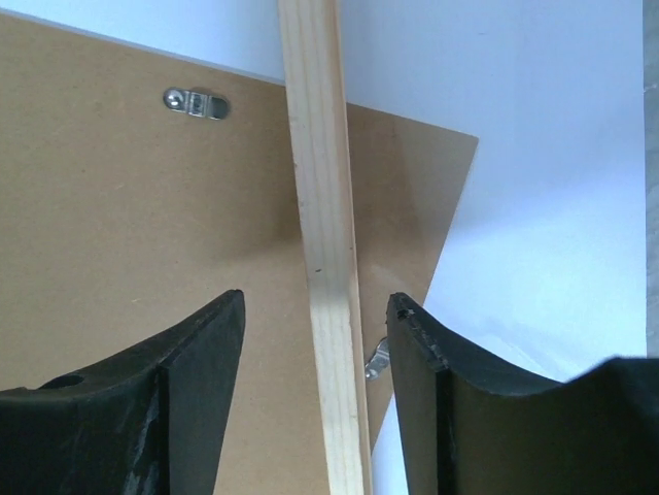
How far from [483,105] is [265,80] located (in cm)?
8.1

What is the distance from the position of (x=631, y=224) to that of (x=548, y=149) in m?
0.05

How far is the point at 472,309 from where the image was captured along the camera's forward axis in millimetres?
194

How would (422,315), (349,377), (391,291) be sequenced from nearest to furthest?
(422,315) → (349,377) → (391,291)

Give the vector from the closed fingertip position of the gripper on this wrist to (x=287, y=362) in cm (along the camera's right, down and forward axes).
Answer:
(-1.3, 3.2, 4.6)

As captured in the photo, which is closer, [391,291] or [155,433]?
[155,433]

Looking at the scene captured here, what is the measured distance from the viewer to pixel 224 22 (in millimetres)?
152

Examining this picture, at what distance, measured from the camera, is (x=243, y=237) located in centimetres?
17.6

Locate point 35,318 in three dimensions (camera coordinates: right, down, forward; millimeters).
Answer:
(-120, 29, 182)

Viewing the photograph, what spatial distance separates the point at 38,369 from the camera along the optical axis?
190mm

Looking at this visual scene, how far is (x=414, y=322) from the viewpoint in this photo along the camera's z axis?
11.2 centimetres

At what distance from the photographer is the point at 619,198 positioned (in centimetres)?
18.1

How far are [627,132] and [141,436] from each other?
0.633ft

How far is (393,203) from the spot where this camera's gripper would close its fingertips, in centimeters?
5.3

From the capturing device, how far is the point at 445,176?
0.570 ft

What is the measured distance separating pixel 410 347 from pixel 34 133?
5.91 inches

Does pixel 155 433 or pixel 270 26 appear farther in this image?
pixel 270 26

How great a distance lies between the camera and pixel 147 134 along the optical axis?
16.1cm

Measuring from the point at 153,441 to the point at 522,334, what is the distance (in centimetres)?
17.0

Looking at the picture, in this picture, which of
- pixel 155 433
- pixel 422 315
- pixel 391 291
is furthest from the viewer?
pixel 391 291

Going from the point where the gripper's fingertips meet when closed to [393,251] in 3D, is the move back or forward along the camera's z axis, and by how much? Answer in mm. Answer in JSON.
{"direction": "forward", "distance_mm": 33}

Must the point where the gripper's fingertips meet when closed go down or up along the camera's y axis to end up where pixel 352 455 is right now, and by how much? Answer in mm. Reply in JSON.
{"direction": "down", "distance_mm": 55}

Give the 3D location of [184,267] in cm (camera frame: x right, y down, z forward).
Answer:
(-5.8, 0.8, 17.8)

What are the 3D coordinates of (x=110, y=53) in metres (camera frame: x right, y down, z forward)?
(-0.075, -0.067, 0.152)

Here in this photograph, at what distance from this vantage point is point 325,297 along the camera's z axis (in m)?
0.14

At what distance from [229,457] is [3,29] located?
19.3cm
